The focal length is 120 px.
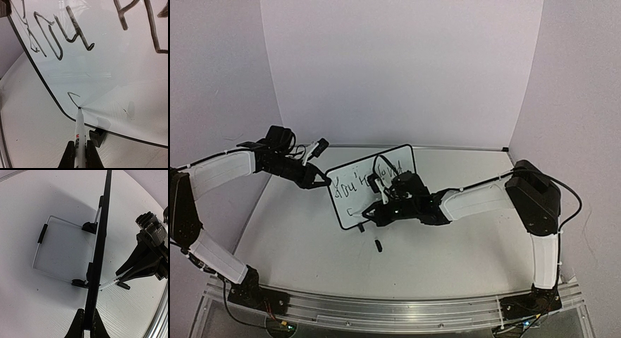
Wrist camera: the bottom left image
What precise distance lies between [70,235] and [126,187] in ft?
1.420

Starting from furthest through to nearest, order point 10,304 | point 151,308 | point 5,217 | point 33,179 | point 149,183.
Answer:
point 149,183 > point 33,179 > point 151,308 > point 5,217 > point 10,304

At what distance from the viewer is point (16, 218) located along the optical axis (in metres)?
0.282

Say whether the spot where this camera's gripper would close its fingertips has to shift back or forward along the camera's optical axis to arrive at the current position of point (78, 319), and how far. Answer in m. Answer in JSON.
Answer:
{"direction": "back", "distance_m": 0.020}

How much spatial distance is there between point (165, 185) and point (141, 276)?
651 mm

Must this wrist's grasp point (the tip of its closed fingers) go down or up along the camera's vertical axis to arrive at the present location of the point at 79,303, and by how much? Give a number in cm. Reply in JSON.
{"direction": "down", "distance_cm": 6.7}

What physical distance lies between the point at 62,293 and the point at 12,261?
140 millimetres

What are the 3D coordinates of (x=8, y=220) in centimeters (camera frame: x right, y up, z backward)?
(-20.8, 9.1, -27.2)

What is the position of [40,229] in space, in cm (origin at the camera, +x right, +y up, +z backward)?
(-11.5, 6.3, -29.5)

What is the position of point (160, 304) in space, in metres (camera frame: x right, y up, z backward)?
(0.271, -0.184, -0.339)

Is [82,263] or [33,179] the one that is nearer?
[82,263]

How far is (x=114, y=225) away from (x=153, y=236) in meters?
0.259

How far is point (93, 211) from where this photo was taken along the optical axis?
1.239ft

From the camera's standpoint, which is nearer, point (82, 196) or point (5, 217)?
point (5, 217)

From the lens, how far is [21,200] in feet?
0.998

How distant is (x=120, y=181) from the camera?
1.712 ft

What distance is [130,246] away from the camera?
0.378 meters

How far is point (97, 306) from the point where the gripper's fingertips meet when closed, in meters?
0.199

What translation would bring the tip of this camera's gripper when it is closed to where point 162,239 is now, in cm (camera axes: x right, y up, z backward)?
(11.1, 7.1, -5.4)

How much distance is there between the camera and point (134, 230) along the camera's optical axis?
0.412 m

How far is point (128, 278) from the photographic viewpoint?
21.5cm

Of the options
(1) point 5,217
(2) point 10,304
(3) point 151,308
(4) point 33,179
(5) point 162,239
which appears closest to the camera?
(5) point 162,239

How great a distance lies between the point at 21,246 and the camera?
0.264 meters

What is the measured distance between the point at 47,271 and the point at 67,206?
0.683ft

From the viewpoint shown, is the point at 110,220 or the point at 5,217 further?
the point at 110,220

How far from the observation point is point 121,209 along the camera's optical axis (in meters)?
0.432

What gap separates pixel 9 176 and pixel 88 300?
497mm
